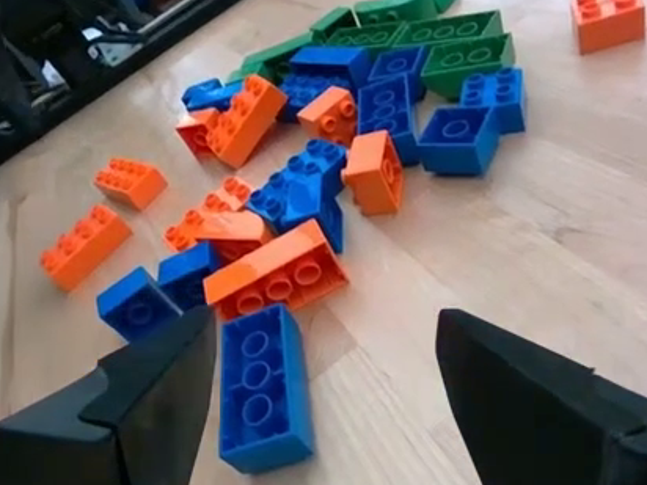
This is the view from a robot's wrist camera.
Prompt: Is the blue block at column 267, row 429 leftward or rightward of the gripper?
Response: left

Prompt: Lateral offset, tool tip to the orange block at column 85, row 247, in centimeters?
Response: 15.5 cm to the left

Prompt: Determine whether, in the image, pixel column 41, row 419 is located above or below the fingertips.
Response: below

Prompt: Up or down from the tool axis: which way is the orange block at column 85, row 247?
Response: down

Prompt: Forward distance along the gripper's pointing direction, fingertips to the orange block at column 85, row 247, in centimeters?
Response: about 24.5 cm

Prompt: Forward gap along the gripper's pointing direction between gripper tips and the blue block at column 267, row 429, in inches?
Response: about 2.5 in

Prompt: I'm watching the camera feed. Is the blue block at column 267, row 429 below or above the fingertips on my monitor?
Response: below

